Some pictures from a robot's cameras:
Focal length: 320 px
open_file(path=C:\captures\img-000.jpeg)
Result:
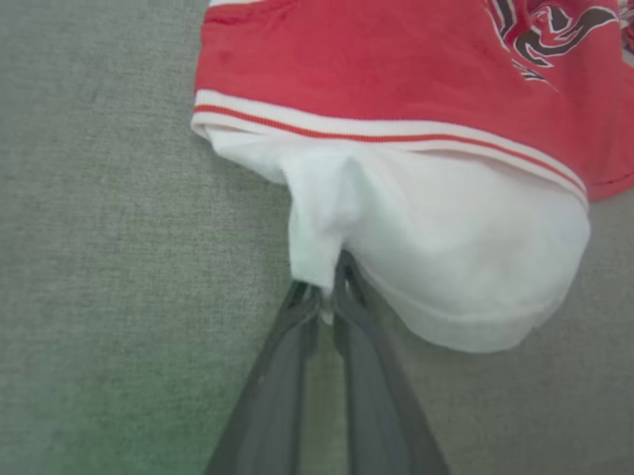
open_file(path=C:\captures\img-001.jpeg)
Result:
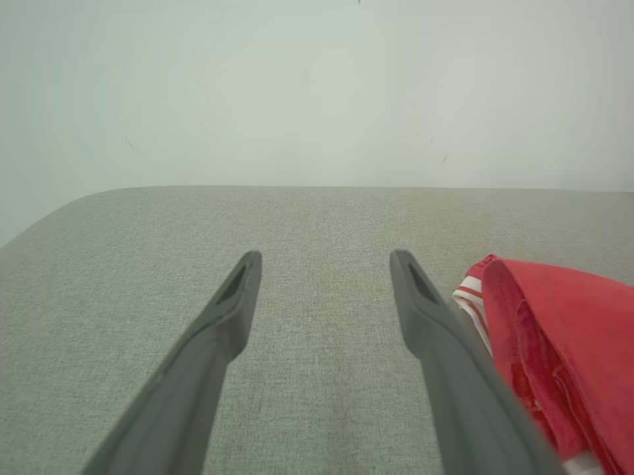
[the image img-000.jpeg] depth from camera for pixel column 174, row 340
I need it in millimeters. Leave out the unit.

94

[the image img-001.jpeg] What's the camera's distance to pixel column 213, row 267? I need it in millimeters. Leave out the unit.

292

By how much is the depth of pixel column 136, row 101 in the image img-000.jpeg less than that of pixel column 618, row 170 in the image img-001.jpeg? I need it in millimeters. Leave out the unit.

530

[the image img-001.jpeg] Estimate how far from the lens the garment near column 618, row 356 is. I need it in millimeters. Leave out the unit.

167

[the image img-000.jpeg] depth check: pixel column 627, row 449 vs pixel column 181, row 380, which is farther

pixel column 627, row 449

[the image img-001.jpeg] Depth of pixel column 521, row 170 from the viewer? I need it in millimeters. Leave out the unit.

652

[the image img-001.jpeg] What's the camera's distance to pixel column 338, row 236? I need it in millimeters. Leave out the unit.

334

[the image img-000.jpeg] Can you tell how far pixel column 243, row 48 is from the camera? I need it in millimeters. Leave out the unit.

133

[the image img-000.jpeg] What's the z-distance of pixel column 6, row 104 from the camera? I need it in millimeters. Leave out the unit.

111

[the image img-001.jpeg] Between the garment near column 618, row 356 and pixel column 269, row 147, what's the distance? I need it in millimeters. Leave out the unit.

573

